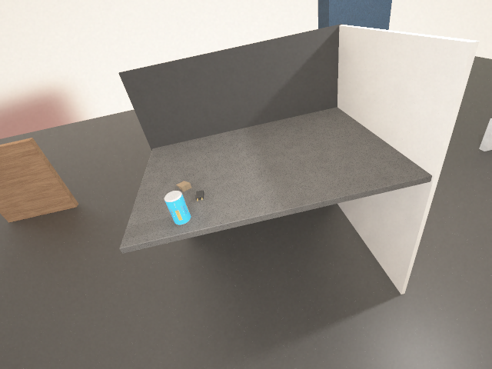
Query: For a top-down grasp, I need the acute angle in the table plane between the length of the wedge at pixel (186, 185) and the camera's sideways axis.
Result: 54 degrees
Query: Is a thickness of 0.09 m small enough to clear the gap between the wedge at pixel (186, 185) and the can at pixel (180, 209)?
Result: Yes
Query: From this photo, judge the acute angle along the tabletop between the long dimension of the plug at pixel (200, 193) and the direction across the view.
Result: 83 degrees
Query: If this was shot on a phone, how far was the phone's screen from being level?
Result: 55 degrees
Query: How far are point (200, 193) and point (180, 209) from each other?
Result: 0.18 m
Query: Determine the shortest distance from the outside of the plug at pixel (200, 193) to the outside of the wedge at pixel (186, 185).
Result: 0.07 m
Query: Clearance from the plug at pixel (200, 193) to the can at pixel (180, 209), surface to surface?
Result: 0.07 m
